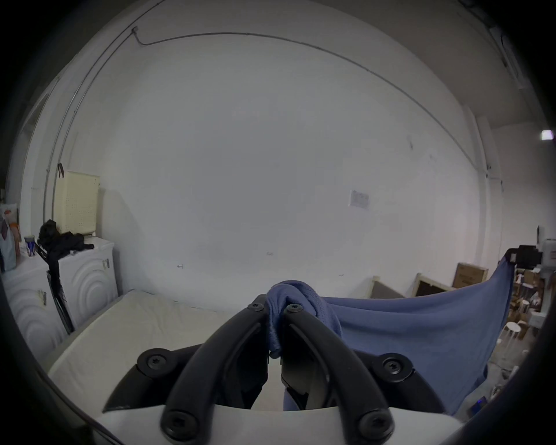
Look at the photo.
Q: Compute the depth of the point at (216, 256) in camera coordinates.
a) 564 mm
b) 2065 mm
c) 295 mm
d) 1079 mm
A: d
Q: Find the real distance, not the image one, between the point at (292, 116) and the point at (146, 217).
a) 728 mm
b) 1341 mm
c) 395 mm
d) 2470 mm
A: b
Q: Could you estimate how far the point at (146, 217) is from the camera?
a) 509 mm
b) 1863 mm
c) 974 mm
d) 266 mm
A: c
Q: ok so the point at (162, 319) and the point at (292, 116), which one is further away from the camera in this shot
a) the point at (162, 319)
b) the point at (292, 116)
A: b
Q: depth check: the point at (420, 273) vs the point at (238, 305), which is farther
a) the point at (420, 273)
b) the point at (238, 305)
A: a
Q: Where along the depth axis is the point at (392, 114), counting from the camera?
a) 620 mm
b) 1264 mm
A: b
